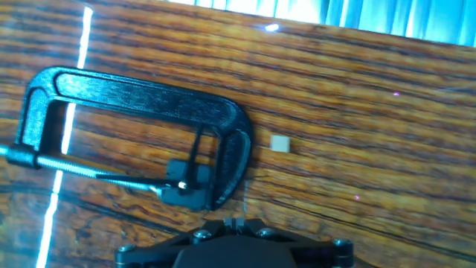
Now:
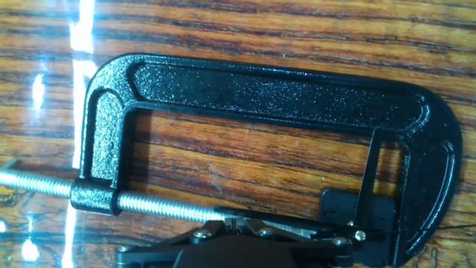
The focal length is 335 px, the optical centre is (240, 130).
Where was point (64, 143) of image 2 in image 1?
[8, 122]
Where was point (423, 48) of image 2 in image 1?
[236, 76]
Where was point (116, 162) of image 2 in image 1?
[39, 135]
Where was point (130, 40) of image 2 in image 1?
[58, 58]
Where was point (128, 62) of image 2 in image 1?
[55, 71]
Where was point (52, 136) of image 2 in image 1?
[2, 117]
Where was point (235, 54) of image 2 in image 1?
[123, 71]
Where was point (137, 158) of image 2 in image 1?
[55, 134]
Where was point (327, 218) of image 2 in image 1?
[169, 177]
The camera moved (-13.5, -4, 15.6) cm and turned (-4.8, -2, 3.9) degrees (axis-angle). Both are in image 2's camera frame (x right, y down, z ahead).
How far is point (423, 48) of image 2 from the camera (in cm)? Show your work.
In image 1: (236, 76)
Lens distortion: small
Without the rotation = (236, 76) rotated by (4.8, 2, -3.9) degrees = (243, 47)
Disparity in x = 243 - 423 = -180 px
Pixels from centre = 243 - 240 = 3 px
Depth = (focal length × move right - pixels from centre × move ahead) / disparity = (335 × (-13.5) - 3 × 15.6) / (-180) = (-4522.5 - 46.8) / (-180) = -4569.3 / (-180) = 25.4 cm
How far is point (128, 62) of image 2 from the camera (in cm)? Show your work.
In image 1: (55, 71)
Lens distortion: small
Without the rotation = (55, 71) rotated by (4.8, 2, -3.9) degrees = (63, 55)
Disparity in x = 63 - 128 = -65 px
Pixels from centre = 63 - 240 = -177 px
Depth = (focal length × move right - pixels from centre × move ahead) / disparity = (335 × (-13.5) - (-177) × 15.6) / (-65) = (-4522.5 - (-2761.2)) / (-65) = -1761.3 / (-65) = 27.1 cm
